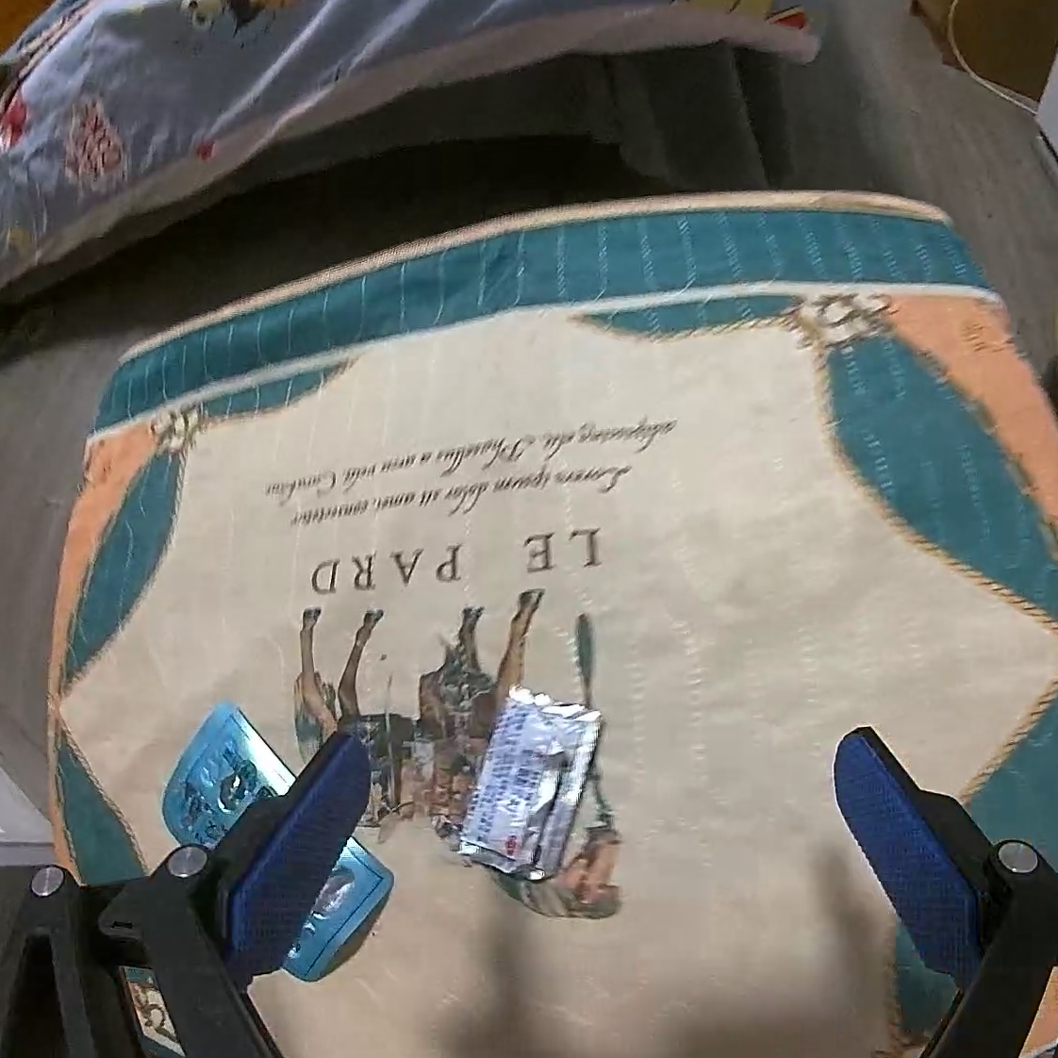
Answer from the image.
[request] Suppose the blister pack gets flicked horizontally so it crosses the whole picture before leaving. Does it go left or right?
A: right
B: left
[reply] A
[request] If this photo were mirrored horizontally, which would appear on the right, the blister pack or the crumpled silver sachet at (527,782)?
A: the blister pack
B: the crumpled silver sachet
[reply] A
